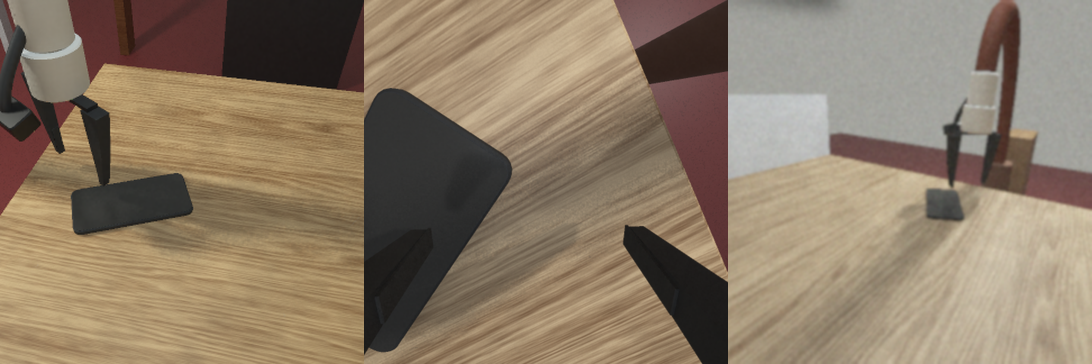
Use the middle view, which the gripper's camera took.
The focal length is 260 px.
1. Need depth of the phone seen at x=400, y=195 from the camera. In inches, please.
5.2 in
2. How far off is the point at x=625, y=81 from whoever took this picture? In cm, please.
12.9 cm
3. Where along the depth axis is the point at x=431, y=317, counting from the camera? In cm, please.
16.7 cm
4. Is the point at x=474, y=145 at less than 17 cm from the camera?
yes
